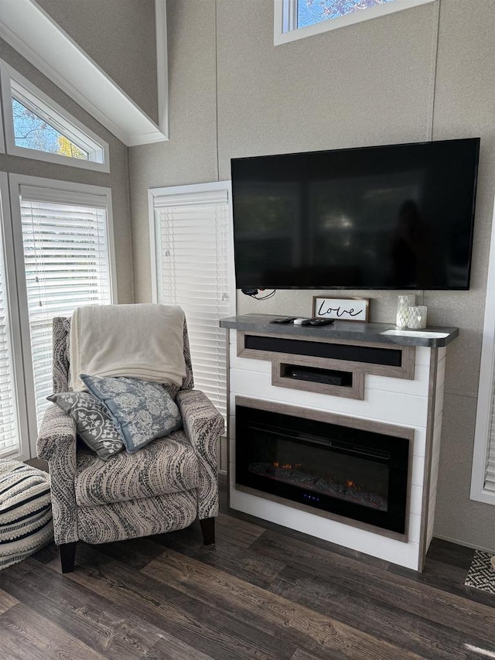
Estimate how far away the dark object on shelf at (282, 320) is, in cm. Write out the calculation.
Edges: (270, 321), (296, 318)
Real size ≈ 14.4 cm
Size in the image = sqrt((296 - 270)^2 + (321 - 318)^2) = 26 px
Focal length ≈ 480 px
Depth = focal length * real size / size in the image = 480 * 14.4 / 26 = 265.8 cm
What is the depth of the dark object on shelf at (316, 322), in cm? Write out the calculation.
Edges: (301, 323), (333, 322)
Real size ≈ 16.6 cm
Size in the image = sqrt((333 - 301)^2 + (323 - 322)^2) = 32 px
Depth = focal length * real size / size in the image = 480 * 16.6 / 32 = 249.0 cm
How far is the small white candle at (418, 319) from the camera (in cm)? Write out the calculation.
Edges: (418, 305), (418, 329)
Real size ≈ 11.6 cm
Size in the image = 329 - 305 = 24 px
Depth = focal length * real size / size in the image = 480 * 11.6 / 24 = 232.0 cm
